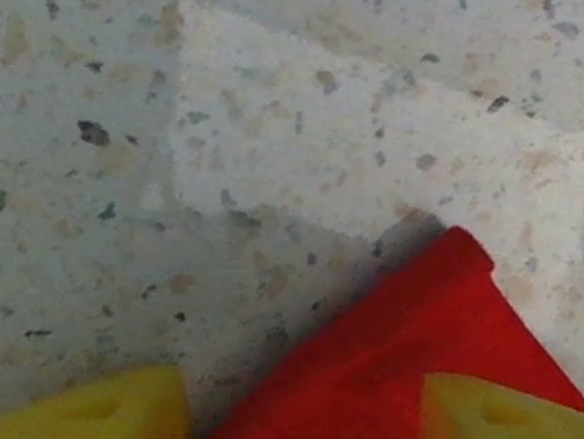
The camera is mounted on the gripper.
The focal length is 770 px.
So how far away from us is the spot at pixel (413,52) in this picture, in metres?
Maybe 0.095m.
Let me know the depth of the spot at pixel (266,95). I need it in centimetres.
Around 9.1cm.
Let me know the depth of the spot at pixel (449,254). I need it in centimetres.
Close to 10.1cm.
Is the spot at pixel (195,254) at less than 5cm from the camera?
Nope.
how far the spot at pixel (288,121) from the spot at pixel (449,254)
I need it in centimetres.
It's about 2.8cm.
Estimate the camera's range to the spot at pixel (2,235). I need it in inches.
About 3.4in.
